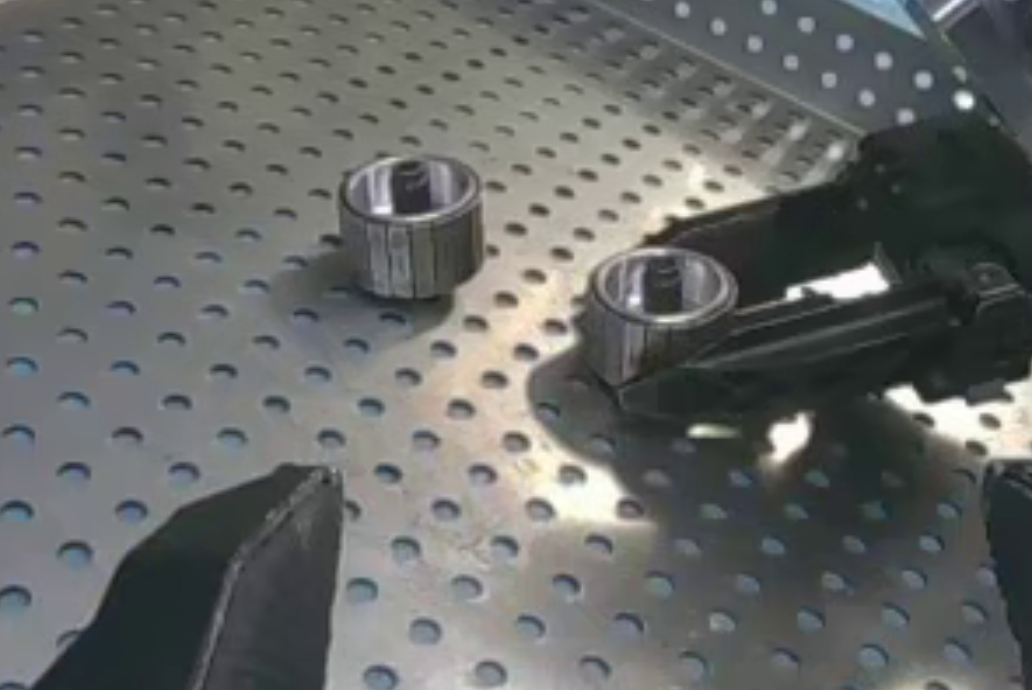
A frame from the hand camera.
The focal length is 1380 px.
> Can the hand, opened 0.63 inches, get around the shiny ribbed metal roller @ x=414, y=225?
No.
